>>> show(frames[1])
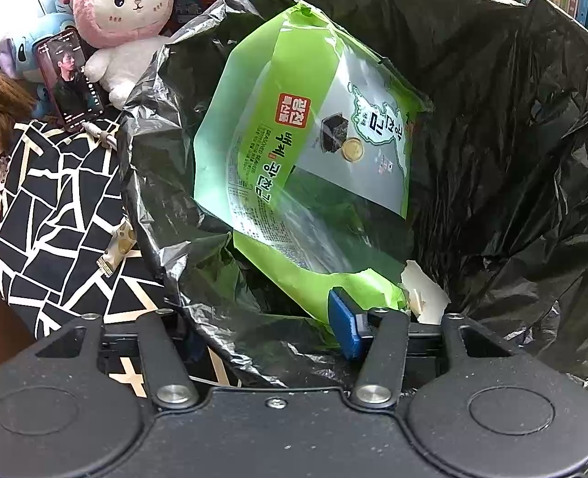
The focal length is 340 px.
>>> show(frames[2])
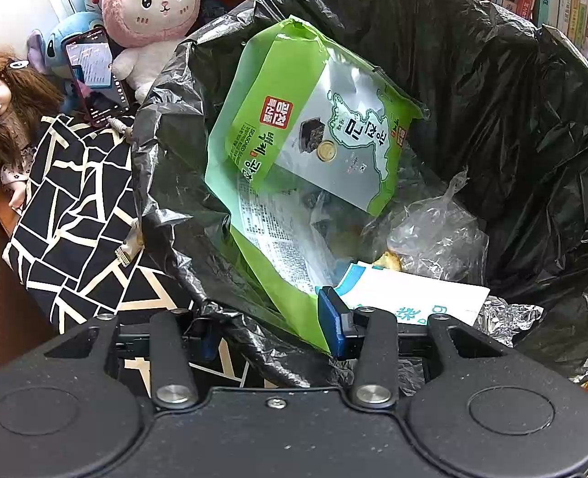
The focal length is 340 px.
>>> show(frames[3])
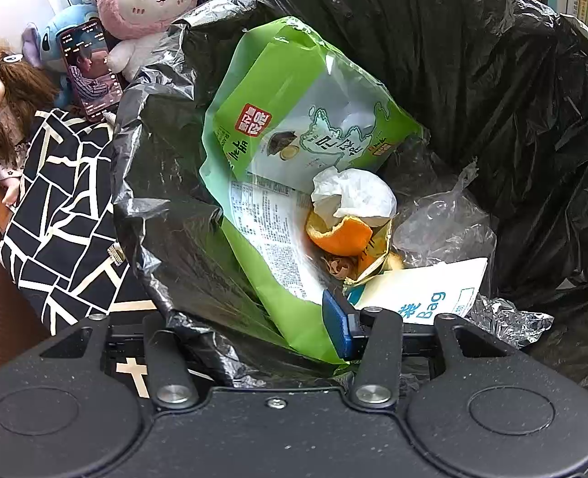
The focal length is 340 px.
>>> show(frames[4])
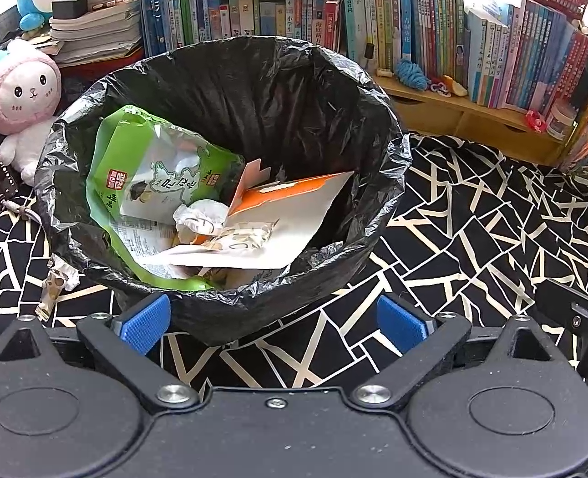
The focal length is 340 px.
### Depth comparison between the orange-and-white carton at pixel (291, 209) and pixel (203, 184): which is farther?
Pixel (203, 184).

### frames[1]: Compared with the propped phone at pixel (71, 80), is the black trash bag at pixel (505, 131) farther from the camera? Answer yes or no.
No.

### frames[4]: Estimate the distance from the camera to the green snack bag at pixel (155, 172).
~0.298 m.

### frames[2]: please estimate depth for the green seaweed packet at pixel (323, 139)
~0.218 m.

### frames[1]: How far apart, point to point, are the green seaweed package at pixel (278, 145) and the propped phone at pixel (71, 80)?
~0.444 m.

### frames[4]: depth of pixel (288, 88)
~0.309 m.

